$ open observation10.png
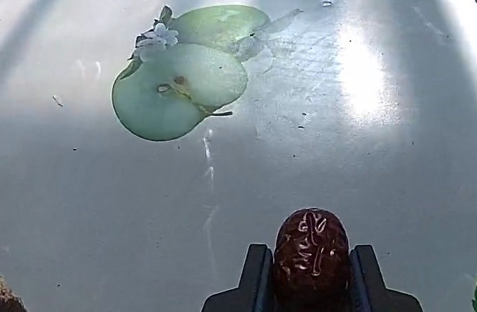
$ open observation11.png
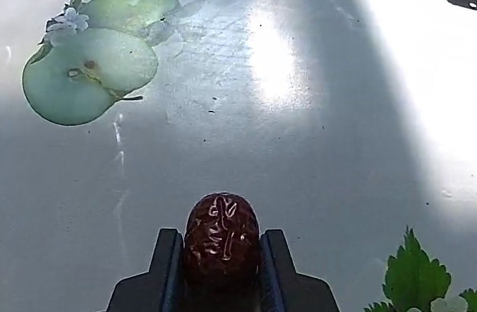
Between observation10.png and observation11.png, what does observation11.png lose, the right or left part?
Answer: Left
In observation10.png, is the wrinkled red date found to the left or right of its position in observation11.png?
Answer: Right
